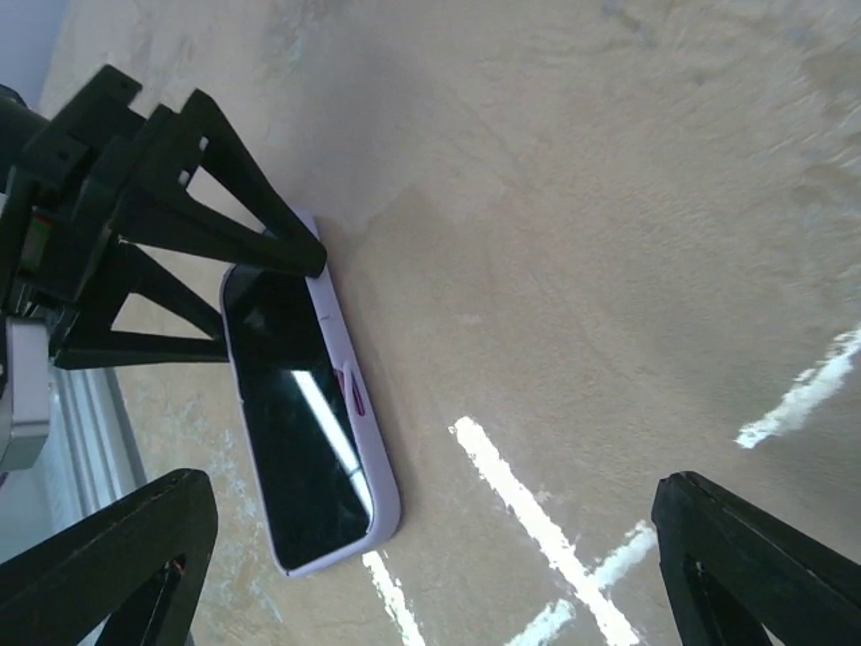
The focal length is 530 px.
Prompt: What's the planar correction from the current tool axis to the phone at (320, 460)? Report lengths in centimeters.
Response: 4.5 to the left, 6.9 down

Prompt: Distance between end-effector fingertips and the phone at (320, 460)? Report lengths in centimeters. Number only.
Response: 12.2

